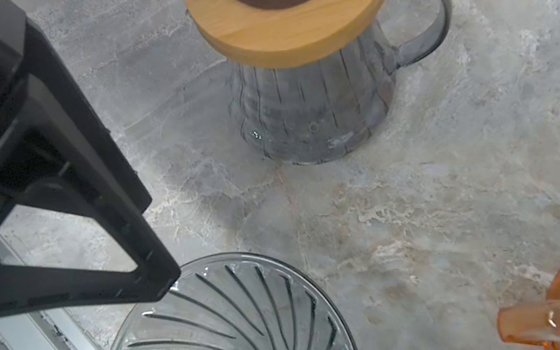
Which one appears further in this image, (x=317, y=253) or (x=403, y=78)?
(x=403, y=78)

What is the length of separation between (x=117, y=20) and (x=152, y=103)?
0.281 feet

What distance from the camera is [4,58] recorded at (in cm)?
11.7

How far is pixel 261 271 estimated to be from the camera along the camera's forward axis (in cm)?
19.0

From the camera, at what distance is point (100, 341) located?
276 mm

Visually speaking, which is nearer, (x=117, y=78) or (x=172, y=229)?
(x=172, y=229)

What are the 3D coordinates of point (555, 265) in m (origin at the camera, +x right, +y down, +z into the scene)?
(0.154, 0.048, 0.241)

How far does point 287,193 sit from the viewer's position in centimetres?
28.8

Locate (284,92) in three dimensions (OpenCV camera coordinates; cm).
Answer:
(0.2, -3.9, 23.7)

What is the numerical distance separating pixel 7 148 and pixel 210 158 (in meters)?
0.202

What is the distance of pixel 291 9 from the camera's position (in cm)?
20.3

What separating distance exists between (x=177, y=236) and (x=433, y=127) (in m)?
0.179

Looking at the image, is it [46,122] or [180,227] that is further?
[180,227]

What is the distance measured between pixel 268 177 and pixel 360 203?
6.3 centimetres

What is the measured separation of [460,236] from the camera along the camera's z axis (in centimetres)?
25.7

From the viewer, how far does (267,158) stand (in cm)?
29.8

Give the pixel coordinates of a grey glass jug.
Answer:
[305,111]

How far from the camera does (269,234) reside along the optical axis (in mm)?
280
